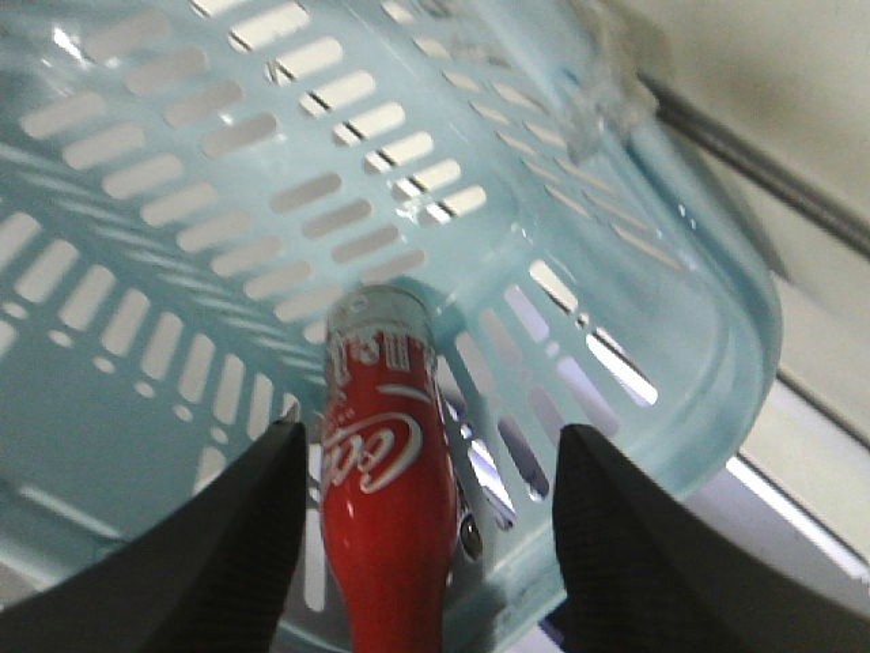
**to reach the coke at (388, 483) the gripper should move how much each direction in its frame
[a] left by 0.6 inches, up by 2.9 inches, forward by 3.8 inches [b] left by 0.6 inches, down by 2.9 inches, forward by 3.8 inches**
b

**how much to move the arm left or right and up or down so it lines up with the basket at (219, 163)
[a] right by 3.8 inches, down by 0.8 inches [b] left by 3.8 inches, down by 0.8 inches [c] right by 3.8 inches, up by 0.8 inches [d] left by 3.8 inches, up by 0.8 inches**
d

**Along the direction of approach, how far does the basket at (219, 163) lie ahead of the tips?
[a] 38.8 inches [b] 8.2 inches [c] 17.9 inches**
b

